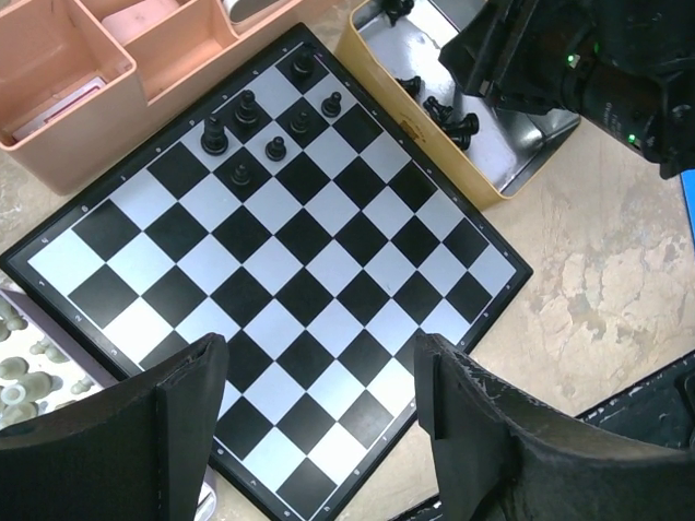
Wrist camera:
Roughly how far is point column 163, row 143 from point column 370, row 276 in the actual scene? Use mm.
178 mm
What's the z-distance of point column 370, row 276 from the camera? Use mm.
359 mm
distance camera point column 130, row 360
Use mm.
308 mm
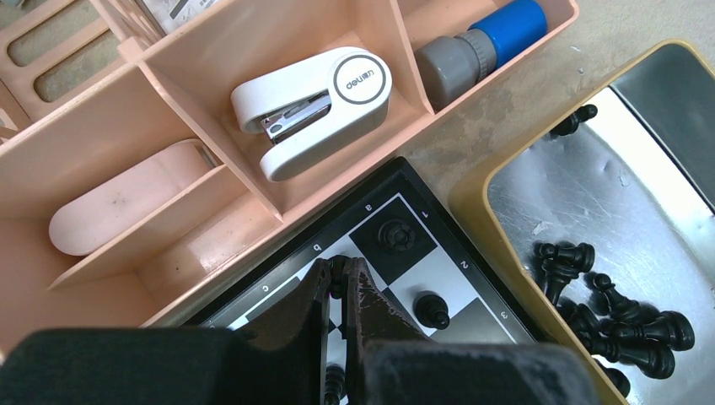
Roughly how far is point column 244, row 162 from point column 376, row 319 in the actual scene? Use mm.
94 mm
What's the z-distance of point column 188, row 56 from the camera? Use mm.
117 mm
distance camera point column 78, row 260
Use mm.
146 mm
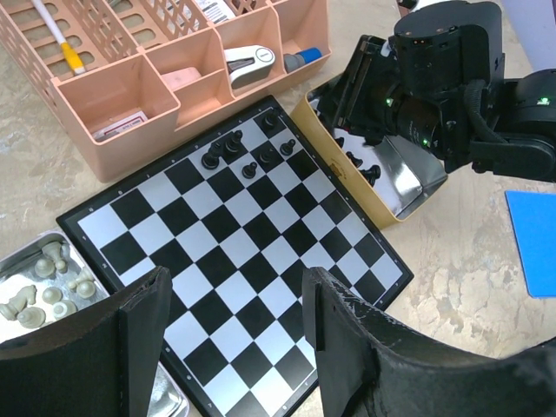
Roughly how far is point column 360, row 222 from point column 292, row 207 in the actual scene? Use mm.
89 mm
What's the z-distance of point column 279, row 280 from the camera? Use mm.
392 mm
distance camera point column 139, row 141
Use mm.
334 mm
